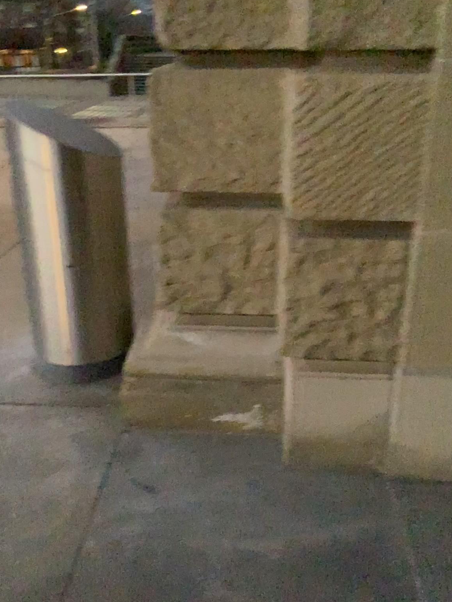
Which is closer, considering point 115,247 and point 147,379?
point 147,379

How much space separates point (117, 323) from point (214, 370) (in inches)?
26.8

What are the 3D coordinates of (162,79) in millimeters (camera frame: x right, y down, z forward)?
(-237, -818, 2271)

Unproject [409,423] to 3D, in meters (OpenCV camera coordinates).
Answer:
(0.65, 0.43, 2.27)

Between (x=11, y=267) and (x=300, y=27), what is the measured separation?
3.20 m

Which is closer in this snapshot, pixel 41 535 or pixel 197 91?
pixel 41 535

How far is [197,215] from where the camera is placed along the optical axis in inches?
94.3

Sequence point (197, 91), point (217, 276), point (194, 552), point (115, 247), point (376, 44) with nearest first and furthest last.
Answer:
point (376, 44) < point (194, 552) < point (197, 91) < point (217, 276) < point (115, 247)

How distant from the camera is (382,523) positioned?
2155 mm

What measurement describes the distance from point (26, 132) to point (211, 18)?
966mm

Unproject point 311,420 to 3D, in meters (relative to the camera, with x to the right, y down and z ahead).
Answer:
(0.32, 0.44, 2.35)

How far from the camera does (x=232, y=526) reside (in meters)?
2.13

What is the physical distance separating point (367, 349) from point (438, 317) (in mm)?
257

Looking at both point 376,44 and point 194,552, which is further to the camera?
point 194,552

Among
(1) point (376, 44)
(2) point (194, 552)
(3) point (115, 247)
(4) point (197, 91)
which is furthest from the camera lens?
(3) point (115, 247)

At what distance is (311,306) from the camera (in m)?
2.14

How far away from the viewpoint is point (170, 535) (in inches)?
82.4

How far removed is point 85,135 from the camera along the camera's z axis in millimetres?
2786

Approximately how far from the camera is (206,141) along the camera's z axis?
7.51 ft

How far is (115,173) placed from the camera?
275 cm

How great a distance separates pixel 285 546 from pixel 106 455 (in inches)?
31.5

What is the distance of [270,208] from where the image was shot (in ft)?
7.89

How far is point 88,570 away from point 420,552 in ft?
3.42
